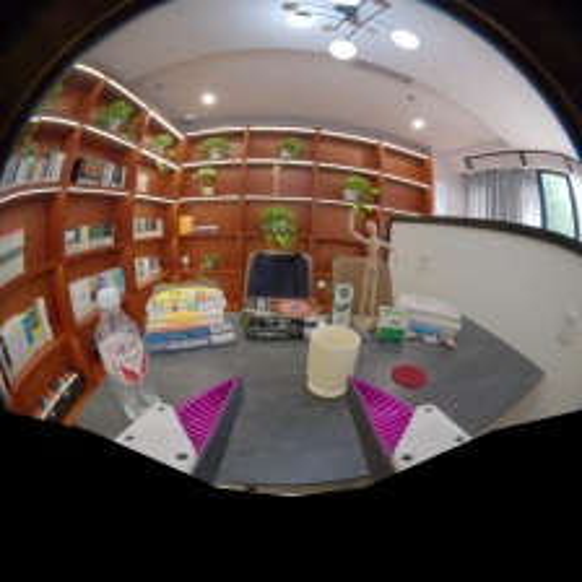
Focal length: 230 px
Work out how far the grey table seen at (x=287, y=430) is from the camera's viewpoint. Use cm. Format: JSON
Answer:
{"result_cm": 30.5}
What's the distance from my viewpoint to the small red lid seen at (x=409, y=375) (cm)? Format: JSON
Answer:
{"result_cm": 43.3}
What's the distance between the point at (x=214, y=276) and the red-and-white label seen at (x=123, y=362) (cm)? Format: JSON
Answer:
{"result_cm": 260.3}
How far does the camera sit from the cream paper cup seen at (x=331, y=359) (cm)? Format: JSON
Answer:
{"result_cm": 35.3}
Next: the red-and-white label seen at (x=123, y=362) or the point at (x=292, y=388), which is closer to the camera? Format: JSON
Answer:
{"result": "red-and-white label seen at (x=123, y=362)"}
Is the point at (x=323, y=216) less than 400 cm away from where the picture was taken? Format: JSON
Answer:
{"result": true}
